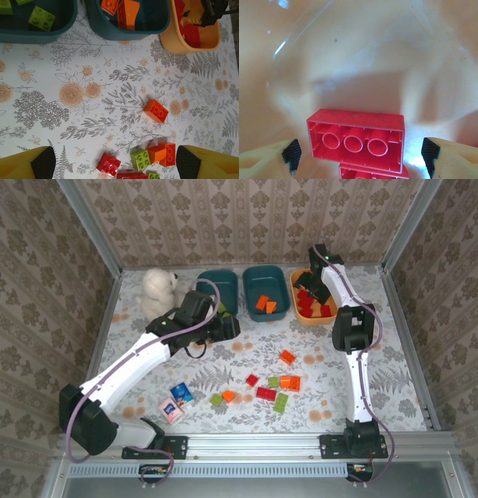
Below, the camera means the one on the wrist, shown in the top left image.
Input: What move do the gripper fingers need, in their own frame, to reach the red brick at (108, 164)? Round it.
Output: Left: 0.01 metres; down: 0.16 metres; forward: 0.13 metres.
